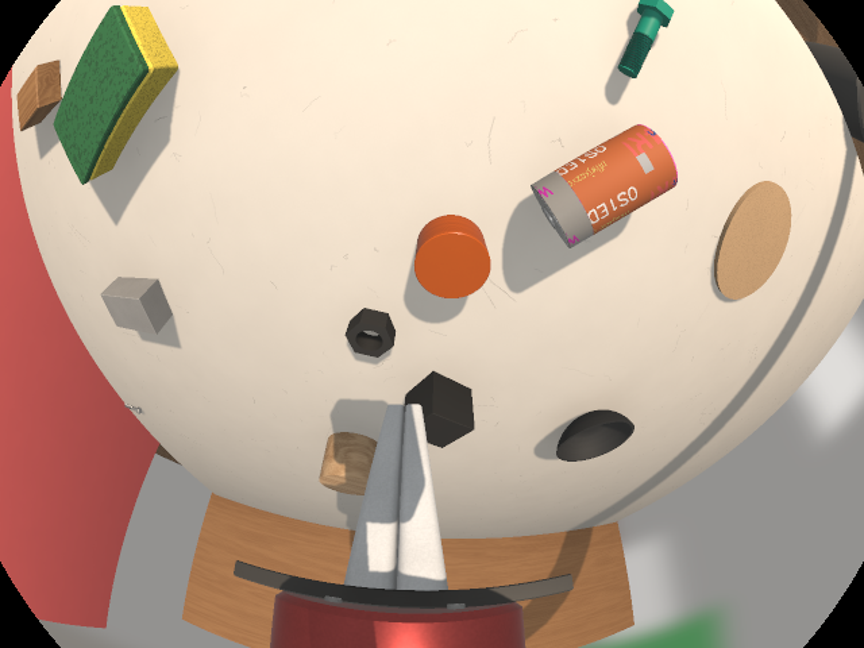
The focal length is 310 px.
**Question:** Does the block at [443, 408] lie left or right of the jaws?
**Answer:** Right.

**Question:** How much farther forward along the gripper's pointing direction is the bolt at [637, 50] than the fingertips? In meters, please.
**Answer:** Still 0.053 m.

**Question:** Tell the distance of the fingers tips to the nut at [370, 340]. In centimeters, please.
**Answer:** I'd put it at 7.2 cm.

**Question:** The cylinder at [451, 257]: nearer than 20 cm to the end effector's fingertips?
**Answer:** yes

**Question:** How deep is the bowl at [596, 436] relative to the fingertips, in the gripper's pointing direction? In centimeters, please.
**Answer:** 5.9 cm ahead.

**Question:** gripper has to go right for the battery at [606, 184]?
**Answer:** yes

